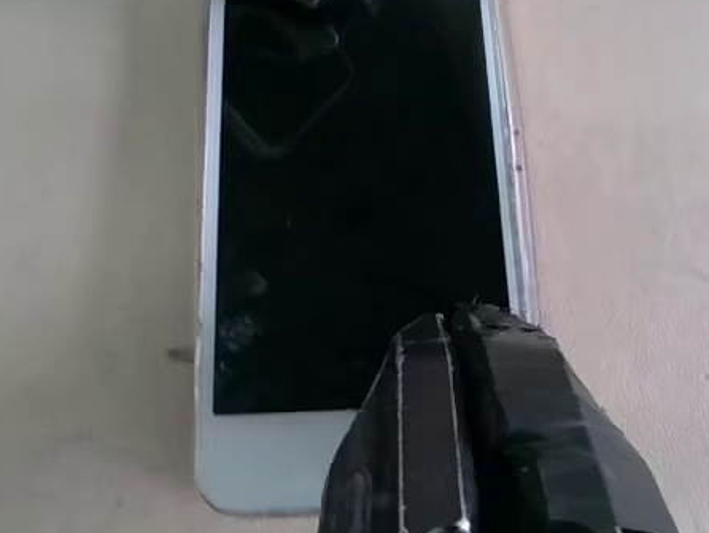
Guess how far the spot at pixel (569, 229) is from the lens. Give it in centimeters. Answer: 12.1 centimeters
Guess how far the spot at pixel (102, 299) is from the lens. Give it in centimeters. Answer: 12.3 centimeters
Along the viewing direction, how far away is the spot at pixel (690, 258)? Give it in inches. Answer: 4.7 inches
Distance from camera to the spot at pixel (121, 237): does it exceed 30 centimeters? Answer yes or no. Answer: no
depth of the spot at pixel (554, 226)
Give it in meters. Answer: 0.121 meters
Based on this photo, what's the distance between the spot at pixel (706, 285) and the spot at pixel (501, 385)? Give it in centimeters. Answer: 7.4 centimeters
